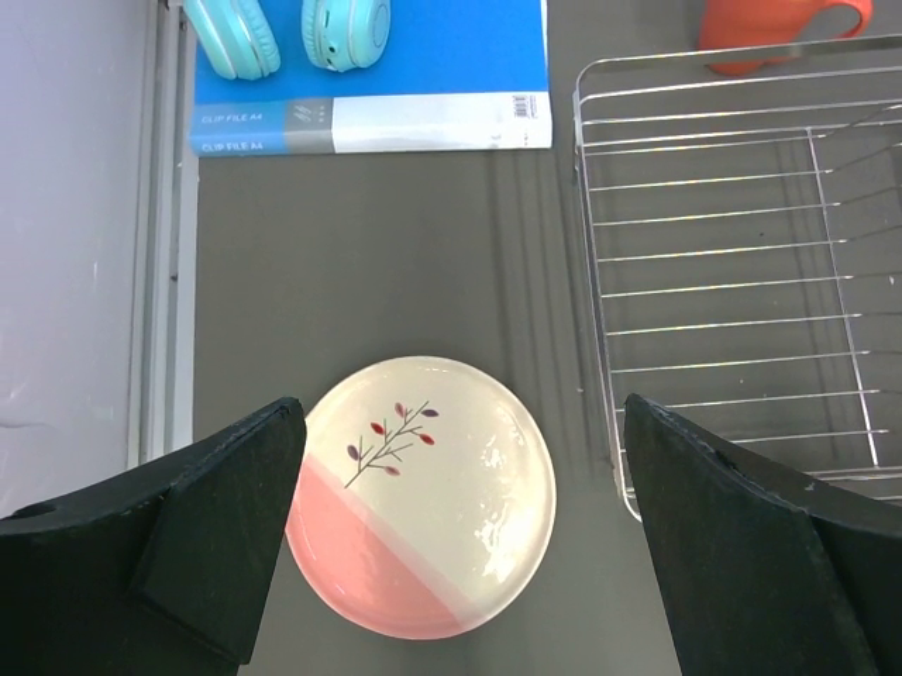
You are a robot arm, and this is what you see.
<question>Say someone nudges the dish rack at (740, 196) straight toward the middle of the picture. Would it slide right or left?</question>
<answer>left</answer>
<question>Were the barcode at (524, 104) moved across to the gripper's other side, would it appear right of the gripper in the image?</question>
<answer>no</answer>
